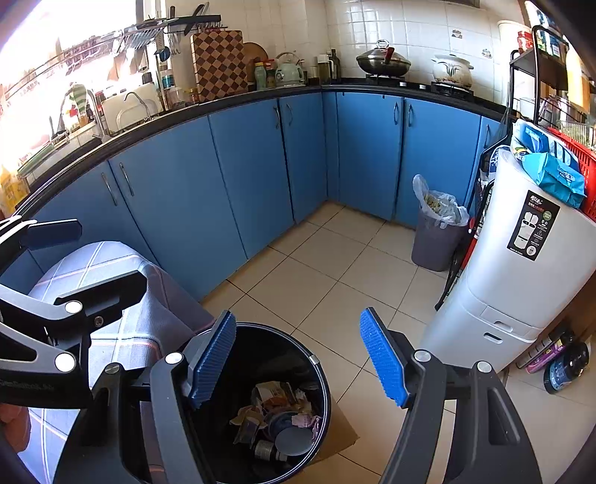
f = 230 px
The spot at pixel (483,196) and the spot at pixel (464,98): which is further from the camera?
spot at pixel (464,98)
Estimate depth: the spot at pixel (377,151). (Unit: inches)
41.4
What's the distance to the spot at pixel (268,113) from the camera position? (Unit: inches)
33.0
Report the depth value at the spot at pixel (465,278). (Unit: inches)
19.5
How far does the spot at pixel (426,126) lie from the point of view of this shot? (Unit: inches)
31.8
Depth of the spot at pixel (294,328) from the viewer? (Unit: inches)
33.8
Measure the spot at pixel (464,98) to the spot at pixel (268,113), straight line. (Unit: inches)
40.2
